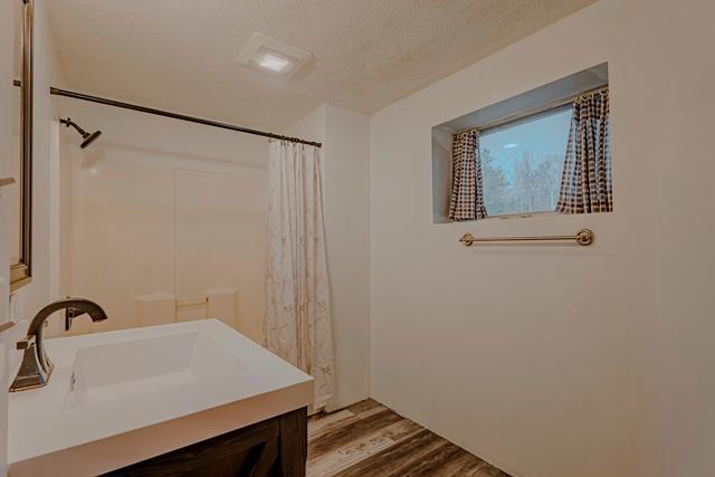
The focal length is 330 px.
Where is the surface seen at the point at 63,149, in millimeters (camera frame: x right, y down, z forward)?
(-1679, -510, 1880)

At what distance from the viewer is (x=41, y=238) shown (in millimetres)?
1250

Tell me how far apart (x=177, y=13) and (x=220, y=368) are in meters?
1.51

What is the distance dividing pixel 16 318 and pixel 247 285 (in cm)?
192

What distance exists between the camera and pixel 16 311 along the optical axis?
2.85 feet

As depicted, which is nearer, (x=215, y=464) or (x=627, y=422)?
(x=215, y=464)

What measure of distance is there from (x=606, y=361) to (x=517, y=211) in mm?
836

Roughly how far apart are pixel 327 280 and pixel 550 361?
1368 millimetres

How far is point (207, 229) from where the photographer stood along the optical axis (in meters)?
2.61

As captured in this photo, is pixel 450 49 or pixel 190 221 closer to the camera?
pixel 450 49

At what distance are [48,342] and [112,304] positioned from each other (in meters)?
1.16

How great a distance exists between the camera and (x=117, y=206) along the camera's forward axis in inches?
89.4

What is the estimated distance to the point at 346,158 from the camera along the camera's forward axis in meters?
2.43

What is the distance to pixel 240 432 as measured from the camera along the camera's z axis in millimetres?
768

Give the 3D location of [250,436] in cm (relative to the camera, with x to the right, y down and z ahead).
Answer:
(-25, 47, 78)

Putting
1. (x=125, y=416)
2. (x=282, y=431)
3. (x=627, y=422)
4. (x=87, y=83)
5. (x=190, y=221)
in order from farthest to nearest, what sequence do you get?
1. (x=190, y=221)
2. (x=87, y=83)
3. (x=627, y=422)
4. (x=282, y=431)
5. (x=125, y=416)

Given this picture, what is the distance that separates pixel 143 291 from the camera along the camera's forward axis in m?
2.33

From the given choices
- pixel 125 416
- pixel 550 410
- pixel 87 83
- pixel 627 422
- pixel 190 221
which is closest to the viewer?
pixel 125 416

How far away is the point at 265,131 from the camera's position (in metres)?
2.96

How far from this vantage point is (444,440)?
6.52 feet

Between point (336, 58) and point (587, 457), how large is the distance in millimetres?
2247

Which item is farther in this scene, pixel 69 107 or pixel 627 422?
pixel 69 107

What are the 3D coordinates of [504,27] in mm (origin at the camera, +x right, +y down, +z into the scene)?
(694, -997, 1557)
